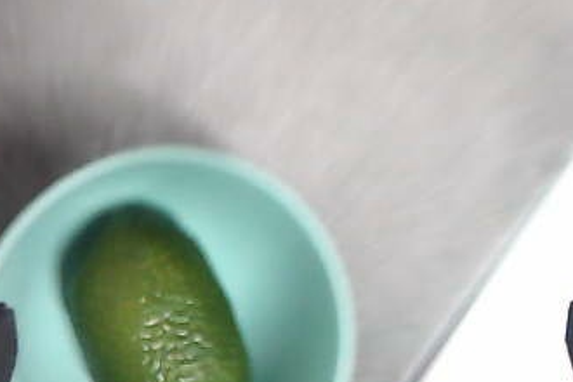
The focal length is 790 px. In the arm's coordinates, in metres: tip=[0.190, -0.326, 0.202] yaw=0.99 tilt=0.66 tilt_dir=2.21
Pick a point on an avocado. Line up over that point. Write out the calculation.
Avocado: at (157, 329)
Going straight down, the gripper lands at: (186, 329)
Error right in the image ≈ -0.009 m
Error up in the image ≈ 0.000 m
Image right, in the arm's axes = (cos(yaw), sin(yaw)) = (cos(0.99), sin(0.99)) = (0.549, 0.836)
Image up, in the arm's axes = (-sin(yaw), cos(yaw)) = (-0.836, 0.549)
Move = error right × image right + error up × image up = -0.009 × (0.549, 0.836) + 0.000 × (-0.836, 0.549) = (-0.005, -0.008) m
New position = tip + move = (0.190, -0.326) + (-0.005, -0.008) = (0.185, -0.334) m
Distance to move = √((-0.005)² + (-0.008)²) = 0.009 m
Lined up already (within 0.02 m)? 0.009 < 0.02, so yes
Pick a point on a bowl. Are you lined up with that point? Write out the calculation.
Bowl: at (299, 289)
Going straight down, the gripper lands at: (186, 329)
Error right in the image ≈ 0.040 m
Error up in the image ≈ 0.013 m
Image right, in the arm's axes = (cos(yaw), sin(yaw)) = (cos(0.99), sin(0.99)) = (0.549, 0.836)
Image up, in the arm's axes = (-sin(yaw), cos(yaw)) = (-0.836, 0.549)
Move = error right × image right + error up × image up = 0.040 × (0.549, 0.836) + 0.013 × (-0.836, 0.549) = (0.011, 0.041) m
New position = tip + move = (0.190, -0.326) + (0.011, 0.041) = (0.201, -0.285) m
Distance to move = √(0.011² + 0.041²) = 0.042 m
Lined up (within 0.02 m)? 0.042 ≥ 0.02, so no
